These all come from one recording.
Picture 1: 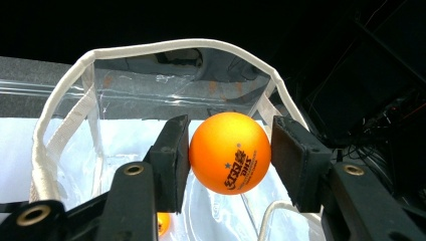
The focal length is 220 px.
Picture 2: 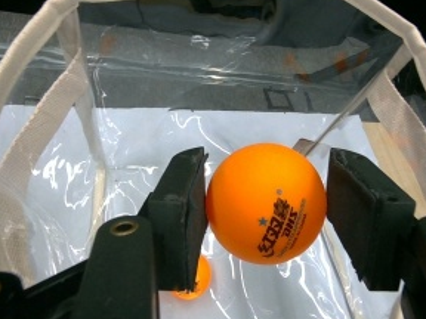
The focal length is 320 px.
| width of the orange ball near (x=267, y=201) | 3.2 cm |
